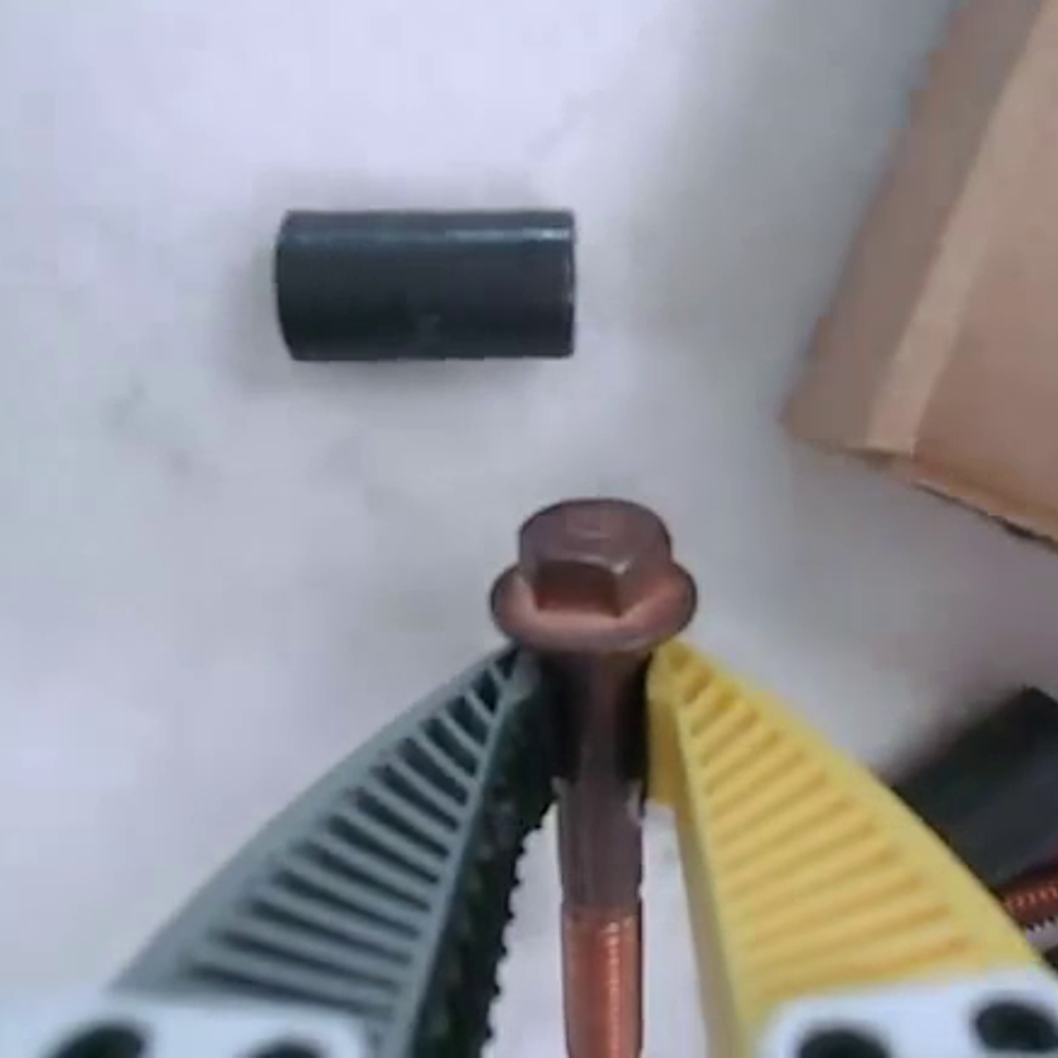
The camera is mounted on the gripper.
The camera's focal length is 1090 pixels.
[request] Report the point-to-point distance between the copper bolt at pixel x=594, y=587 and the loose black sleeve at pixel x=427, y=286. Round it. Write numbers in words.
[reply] four centimetres
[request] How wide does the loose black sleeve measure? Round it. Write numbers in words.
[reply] two centimetres
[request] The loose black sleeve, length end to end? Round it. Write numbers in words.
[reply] three centimetres
